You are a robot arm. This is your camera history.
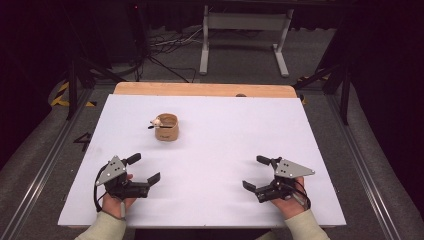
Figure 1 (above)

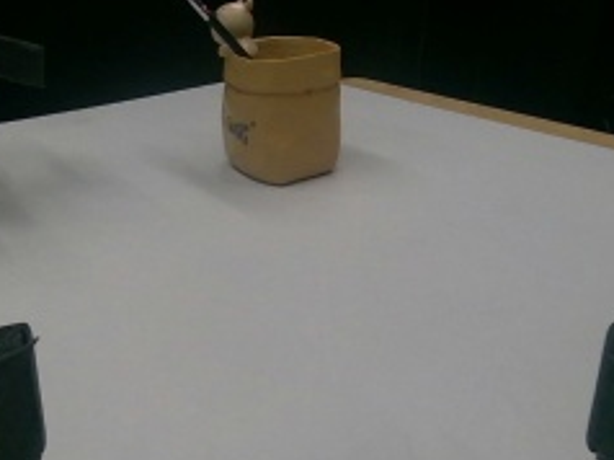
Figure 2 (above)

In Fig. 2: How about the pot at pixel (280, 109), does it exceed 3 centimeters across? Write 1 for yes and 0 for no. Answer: 1
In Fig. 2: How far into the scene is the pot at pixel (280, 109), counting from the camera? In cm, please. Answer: 33.7 centimeters
